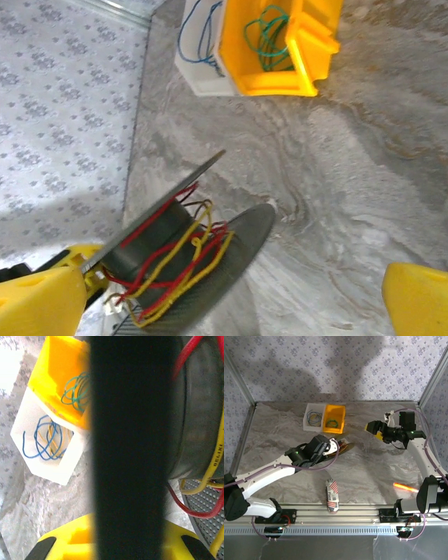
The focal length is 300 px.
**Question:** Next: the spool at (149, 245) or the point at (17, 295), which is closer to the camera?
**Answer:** The point at (17, 295), it seems.

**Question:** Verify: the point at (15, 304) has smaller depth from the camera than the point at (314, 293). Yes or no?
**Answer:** yes

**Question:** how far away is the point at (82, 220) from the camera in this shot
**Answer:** Depth: 31.3 inches.

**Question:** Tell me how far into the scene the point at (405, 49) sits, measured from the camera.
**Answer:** Close to 10.4 inches.

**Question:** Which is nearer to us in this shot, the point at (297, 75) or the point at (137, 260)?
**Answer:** The point at (137, 260), it seems.

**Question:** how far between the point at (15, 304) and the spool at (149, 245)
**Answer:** Roughly 5.9 inches in a straight line.

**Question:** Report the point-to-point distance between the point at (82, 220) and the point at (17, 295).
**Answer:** Close to 31.4 inches.

